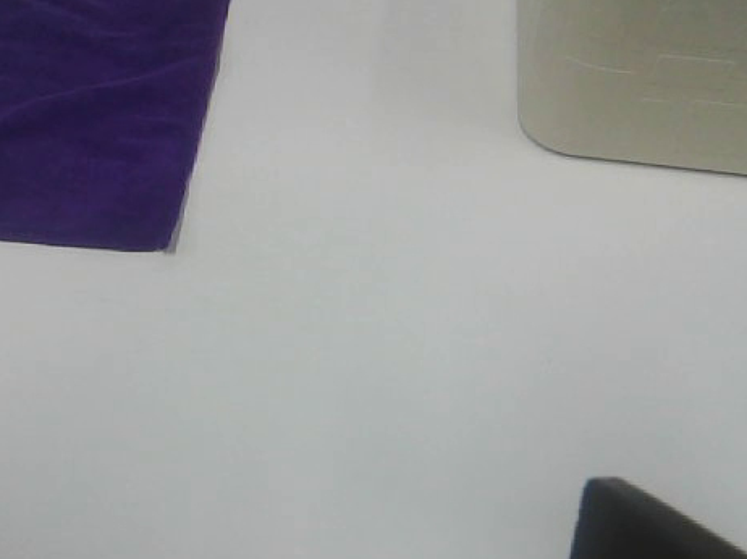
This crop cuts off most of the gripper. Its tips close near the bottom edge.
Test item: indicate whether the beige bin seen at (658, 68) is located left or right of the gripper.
Right, that's it.
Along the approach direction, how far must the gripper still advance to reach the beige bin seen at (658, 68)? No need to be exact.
The beige bin seen at (658, 68) is 33 centimeters ahead.
